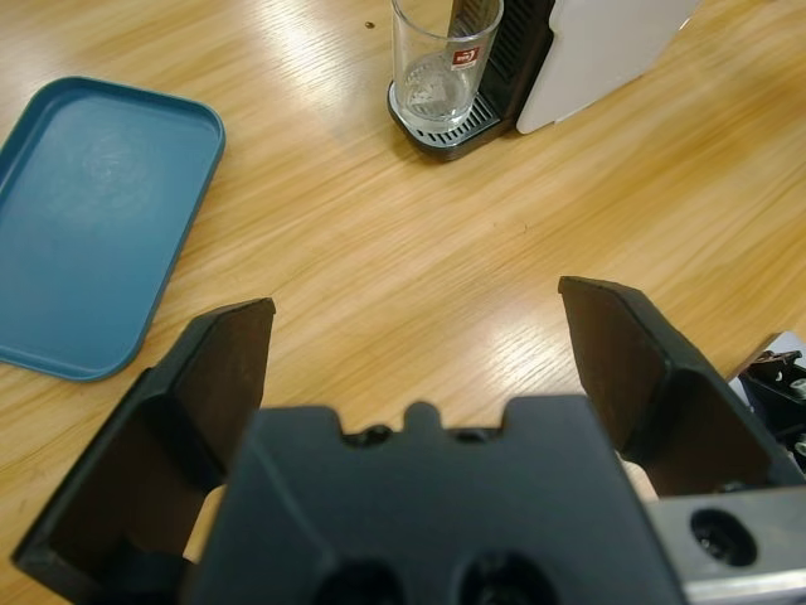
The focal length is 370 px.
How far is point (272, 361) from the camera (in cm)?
28.0
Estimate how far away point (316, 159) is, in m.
0.322
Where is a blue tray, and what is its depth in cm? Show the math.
Position in the image: (107, 164)
Opposite edges: (20, 364), (137, 90)
Size in the image = sqrt((137 - 20)^2 + (364 - 90)^2) = 298 px
Physical size: about 23.8 cm
Distance = focal length * physical size / size in the image = 370 * 23.8 / 298 = 29.6 cm
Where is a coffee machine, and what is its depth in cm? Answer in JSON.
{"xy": [561, 53], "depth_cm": 25.9}
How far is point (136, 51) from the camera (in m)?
0.332
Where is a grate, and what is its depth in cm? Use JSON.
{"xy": [482, 119], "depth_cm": 31.5}
